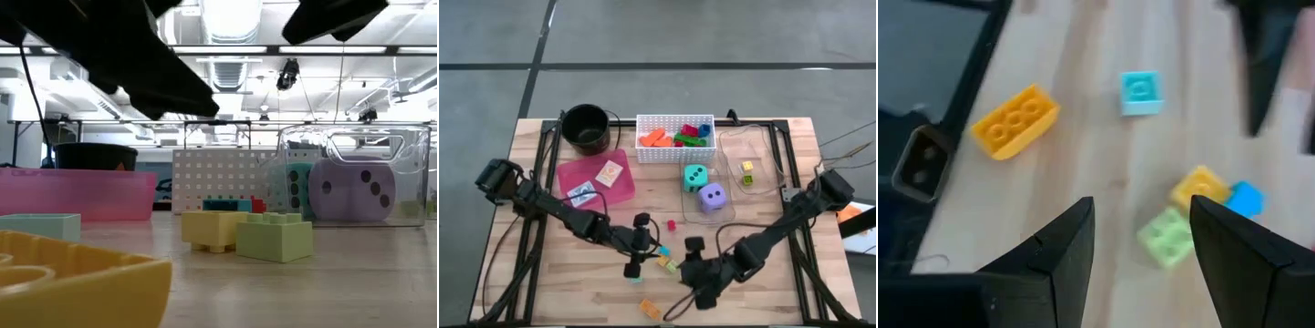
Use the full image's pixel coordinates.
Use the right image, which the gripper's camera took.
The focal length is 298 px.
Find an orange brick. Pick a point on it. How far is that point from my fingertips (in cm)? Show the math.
Where the fingertips would meet: at (1150, 213), depth ≈ 10.9 cm
Orange brick: at (1014, 122), depth ≈ 23.2 cm
Ahead = object depth − fingertip depth = 23.2 − 10.9 = 12.3 cm
Right of the fingertips ≈ -9.4 cm
Down from the fingertips ≈ -5.0 cm
Total distance = √(ahead² + right² + down²) = √(12.3² + (-9.4)² + (-5.0)²) = 16.3 cm
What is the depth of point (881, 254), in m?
0.203
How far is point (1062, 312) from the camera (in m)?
0.066
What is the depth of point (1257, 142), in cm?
26.6
